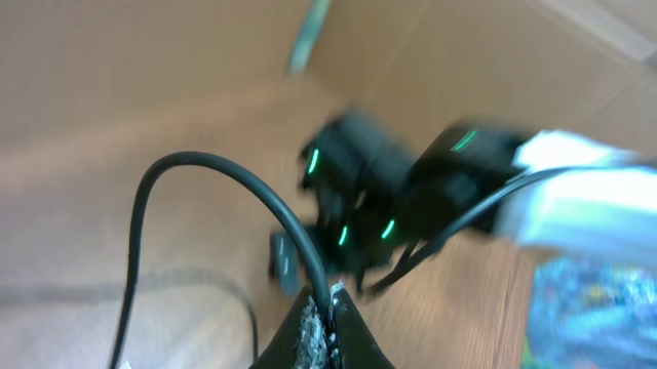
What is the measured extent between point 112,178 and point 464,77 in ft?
2.332

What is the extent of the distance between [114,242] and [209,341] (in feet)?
0.633

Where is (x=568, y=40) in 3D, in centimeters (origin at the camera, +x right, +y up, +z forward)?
(44.3, 26.9, 61.3)

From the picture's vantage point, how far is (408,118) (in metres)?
0.837

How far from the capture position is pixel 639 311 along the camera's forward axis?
751mm

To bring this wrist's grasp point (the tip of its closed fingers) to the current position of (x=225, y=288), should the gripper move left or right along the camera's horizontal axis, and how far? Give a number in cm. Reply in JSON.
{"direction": "left", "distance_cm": 15.0}

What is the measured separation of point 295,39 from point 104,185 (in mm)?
556

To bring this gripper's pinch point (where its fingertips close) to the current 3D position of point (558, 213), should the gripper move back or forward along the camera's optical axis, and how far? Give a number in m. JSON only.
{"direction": "forward", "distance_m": 0.112}

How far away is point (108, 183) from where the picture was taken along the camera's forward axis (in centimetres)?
51.5

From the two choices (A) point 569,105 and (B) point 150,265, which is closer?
(B) point 150,265

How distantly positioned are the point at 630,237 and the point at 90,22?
592mm

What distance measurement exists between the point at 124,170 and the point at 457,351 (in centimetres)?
63.3

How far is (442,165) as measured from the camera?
23.3cm

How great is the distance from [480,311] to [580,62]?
1.671ft

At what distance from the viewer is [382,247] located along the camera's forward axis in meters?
0.286

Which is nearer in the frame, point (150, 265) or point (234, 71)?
point (150, 265)

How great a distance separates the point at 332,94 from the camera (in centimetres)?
93.3

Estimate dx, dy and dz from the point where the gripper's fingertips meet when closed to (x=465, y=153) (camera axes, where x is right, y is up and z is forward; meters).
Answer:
(0.093, 0.055, 0.131)

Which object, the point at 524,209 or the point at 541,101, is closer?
the point at 524,209

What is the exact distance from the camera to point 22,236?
41.8 cm

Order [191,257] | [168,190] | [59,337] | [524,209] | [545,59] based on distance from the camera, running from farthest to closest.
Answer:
[545,59] → [168,190] → [191,257] → [59,337] → [524,209]

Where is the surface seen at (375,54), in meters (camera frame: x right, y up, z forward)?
(0.110, 0.319, 0.815)

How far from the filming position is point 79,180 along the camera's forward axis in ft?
1.638

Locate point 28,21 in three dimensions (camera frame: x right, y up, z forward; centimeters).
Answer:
(-34.1, 18.5, 37.4)

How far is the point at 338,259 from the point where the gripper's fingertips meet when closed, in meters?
0.240

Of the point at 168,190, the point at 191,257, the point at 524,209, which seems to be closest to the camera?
the point at 524,209

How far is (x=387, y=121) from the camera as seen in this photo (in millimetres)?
871
